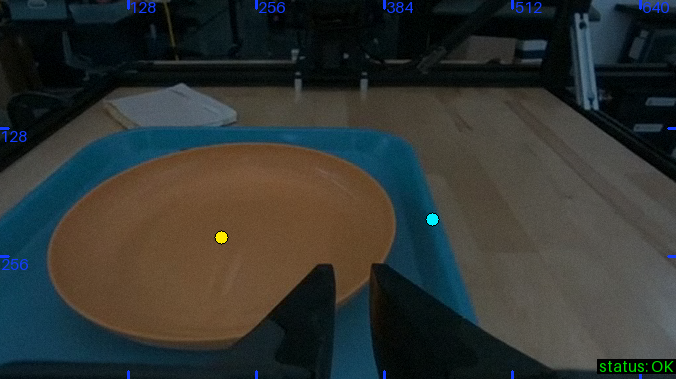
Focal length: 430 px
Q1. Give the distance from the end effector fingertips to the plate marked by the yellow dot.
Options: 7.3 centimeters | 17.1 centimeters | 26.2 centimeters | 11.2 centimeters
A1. 26.2 centimeters

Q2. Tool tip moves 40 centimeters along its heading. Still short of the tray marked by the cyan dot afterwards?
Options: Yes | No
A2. No

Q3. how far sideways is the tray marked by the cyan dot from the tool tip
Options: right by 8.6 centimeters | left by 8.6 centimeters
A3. right by 8.6 centimeters

